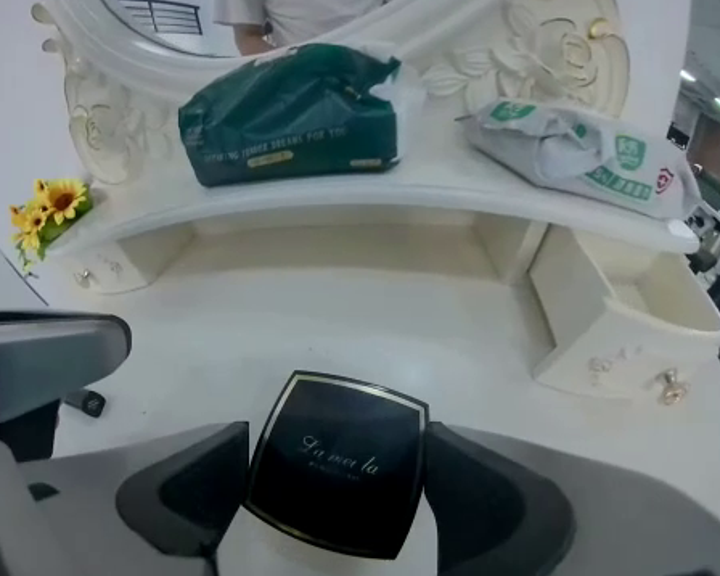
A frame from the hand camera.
How far from the surface at x=256, y=208 is the surface at x=196, y=216? Give it in centimetres. Digits only.
5.2
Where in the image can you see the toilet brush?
no toilet brush in this image
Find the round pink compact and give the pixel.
round pink compact not visible
Where in the image can you see the square black compact?
x=338, y=464
